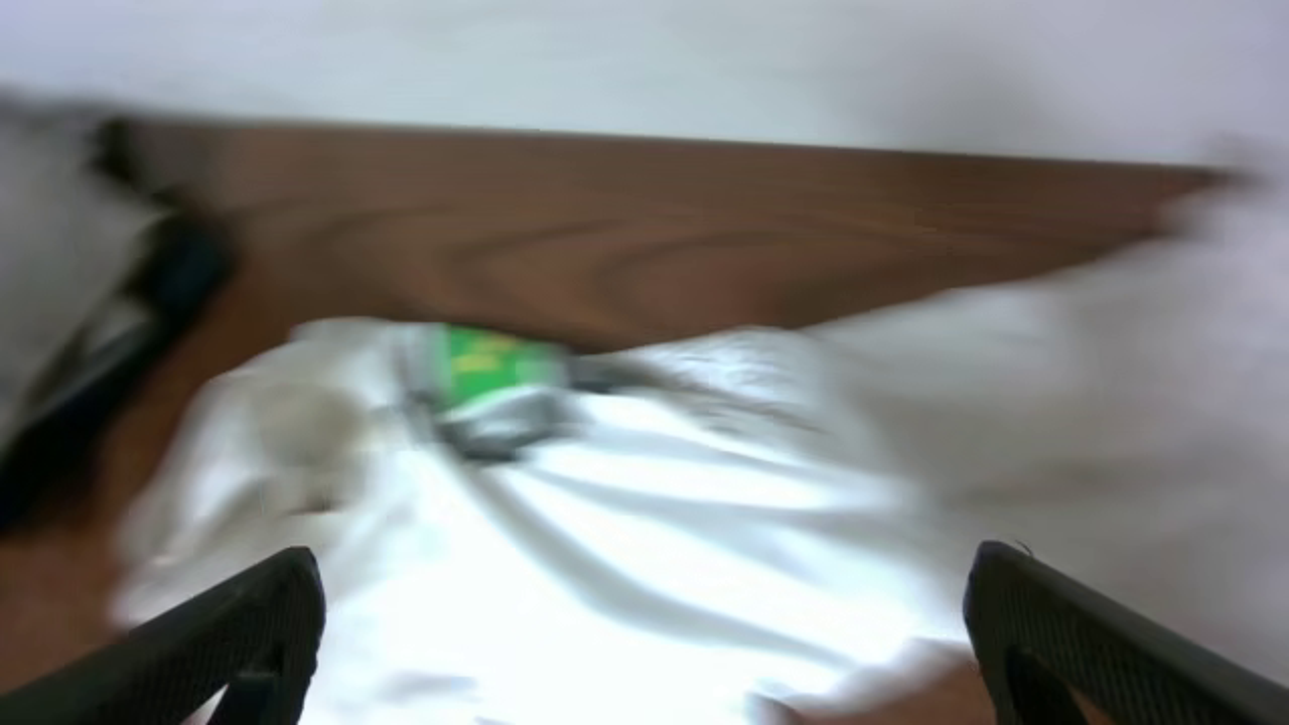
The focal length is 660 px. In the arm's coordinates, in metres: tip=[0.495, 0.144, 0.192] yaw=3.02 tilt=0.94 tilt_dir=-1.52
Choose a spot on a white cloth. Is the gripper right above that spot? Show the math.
White cloth: pixel (713, 554)
Where the gripper would land: (746, 670)
Offset right in the picture: about -0.012 m
Offset up in the picture: about 0.046 m
Picture right, in the arm's axes = (cos(yaw), sin(yaw)) = (cos(3.02), sin(3.02)) = (-0.993, 0.121)
Picture up, in the arm's axes = (-sin(yaw), cos(yaw)) = (-0.121, -0.993)
Move = offset right * picture right + offset up * picture up = -0.012 * (-0.993, 0.121) + 0.046 * (-0.121, -0.993) = (0.006, -0.047) m
Goal = tip + move = (0.495, 0.144) + (0.006, -0.047) = (0.501, 0.097) m
Distance to move = sqrt(0.006^2 + (-0.047)^2) = 0.047 m
Lined up (within 0.02 m)? 0.047 >= 0.02, so no
